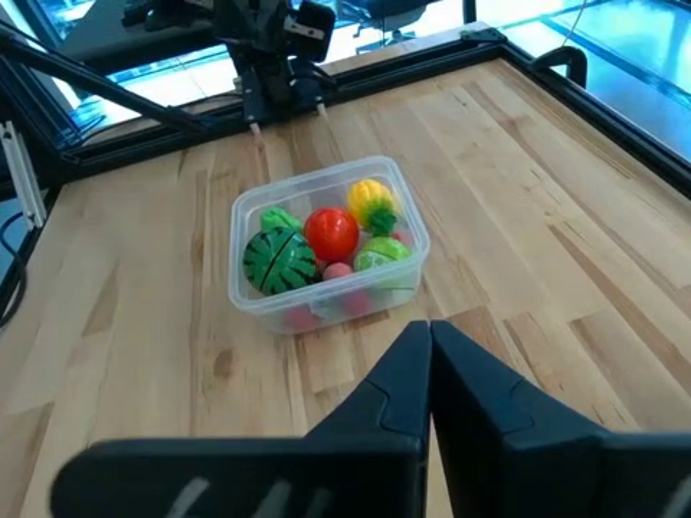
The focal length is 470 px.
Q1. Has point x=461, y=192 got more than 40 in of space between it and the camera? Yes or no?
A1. no

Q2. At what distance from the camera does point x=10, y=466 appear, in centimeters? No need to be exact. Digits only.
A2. 39

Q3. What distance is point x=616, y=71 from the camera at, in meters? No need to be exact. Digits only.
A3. 2.41

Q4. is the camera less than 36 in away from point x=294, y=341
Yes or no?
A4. yes

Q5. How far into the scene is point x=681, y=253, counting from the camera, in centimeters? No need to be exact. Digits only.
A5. 39

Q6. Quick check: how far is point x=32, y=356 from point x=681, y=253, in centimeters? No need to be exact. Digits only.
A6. 61

